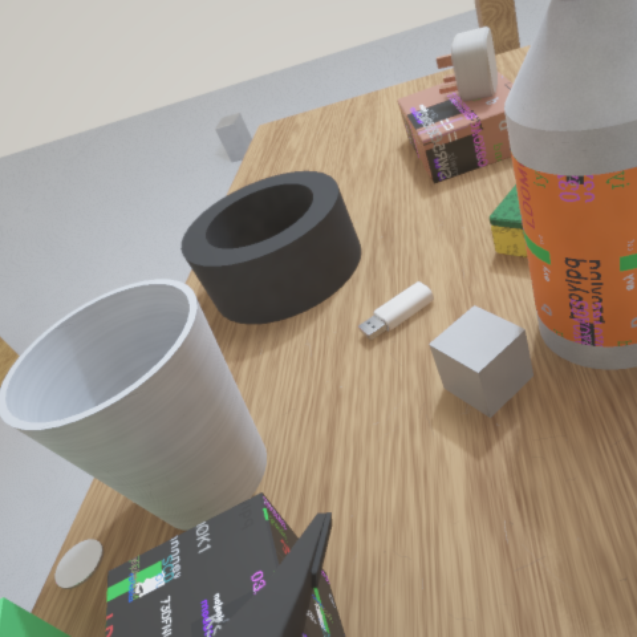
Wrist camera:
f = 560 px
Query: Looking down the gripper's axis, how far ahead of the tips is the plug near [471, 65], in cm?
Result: 31.3 cm
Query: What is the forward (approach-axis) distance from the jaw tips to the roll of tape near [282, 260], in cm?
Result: 19.9 cm
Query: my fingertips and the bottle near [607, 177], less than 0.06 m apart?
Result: no
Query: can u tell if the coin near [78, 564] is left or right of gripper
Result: left
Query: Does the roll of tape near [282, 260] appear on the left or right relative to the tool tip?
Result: left
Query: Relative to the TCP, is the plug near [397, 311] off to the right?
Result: no
